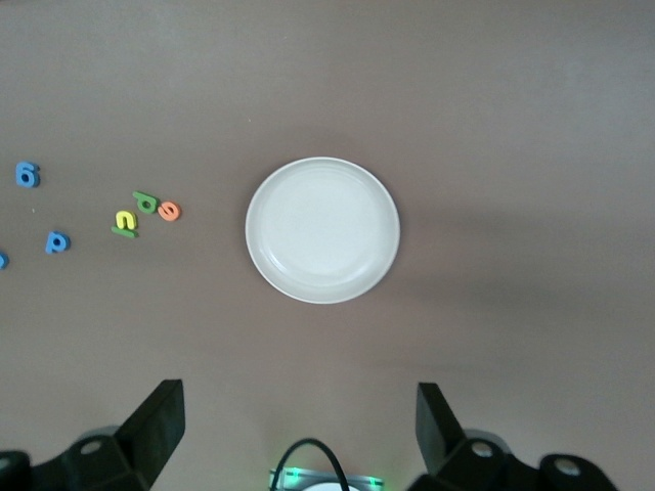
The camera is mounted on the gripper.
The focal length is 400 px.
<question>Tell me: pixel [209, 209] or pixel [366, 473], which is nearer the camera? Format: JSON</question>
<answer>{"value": "pixel [209, 209]"}</answer>
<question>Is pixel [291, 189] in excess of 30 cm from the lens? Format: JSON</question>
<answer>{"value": true}</answer>
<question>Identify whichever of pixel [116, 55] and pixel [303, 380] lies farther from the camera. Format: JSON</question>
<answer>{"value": "pixel [303, 380]"}</answer>
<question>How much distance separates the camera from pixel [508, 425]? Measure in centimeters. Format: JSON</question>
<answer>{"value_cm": 63.1}</answer>
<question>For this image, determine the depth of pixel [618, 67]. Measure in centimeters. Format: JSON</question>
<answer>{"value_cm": 46.4}</answer>
